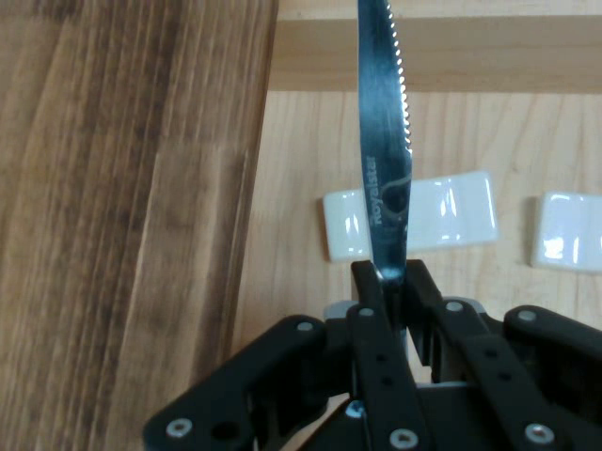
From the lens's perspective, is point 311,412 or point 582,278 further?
point 582,278

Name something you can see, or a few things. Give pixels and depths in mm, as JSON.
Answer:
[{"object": "blade", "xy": [384, 142], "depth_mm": 175}]

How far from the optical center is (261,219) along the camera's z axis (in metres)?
0.372

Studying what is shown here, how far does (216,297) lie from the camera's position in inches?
10.15

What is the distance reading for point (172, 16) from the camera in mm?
297

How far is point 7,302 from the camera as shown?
280 mm

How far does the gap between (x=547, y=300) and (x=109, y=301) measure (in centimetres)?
23.7

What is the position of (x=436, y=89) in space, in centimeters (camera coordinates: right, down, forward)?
(8.6, -8.6, 36.3)

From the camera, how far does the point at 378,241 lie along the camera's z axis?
0.186m

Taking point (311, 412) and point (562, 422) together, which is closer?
point (562, 422)

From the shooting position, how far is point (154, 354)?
0.258 metres

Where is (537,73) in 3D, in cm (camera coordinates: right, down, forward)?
(13.6, -8.7, 33.2)

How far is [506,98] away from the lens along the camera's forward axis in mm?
356

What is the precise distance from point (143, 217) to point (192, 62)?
0.083m

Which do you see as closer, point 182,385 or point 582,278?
point 182,385

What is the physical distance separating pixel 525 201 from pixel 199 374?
0.214m

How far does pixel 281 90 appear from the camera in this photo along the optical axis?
387mm

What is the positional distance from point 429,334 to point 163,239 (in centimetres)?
15.5
